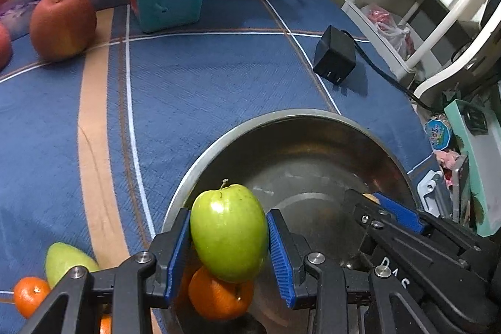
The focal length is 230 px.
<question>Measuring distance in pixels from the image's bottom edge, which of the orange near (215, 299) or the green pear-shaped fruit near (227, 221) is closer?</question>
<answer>The orange.</answer>
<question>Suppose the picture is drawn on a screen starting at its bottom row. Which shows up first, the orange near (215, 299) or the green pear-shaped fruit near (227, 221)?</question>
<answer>The orange.</answer>
